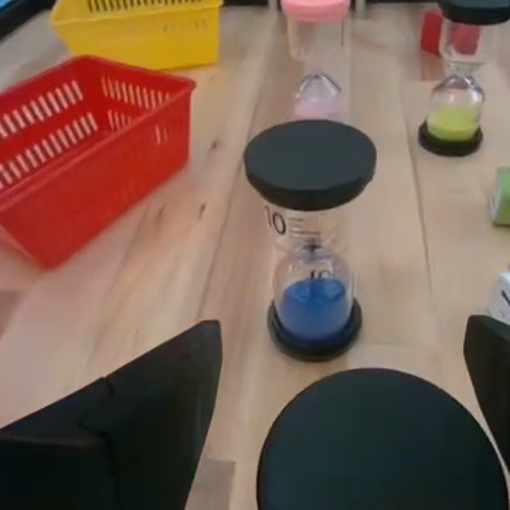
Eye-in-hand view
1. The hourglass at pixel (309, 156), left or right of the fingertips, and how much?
0.4 inches left
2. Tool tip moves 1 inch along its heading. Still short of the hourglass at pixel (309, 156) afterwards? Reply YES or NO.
YES
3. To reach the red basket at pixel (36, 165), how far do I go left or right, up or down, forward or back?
8.0 inches left, 0.3 inches up, 9.0 inches forward
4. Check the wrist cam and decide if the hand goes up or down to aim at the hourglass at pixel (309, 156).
up
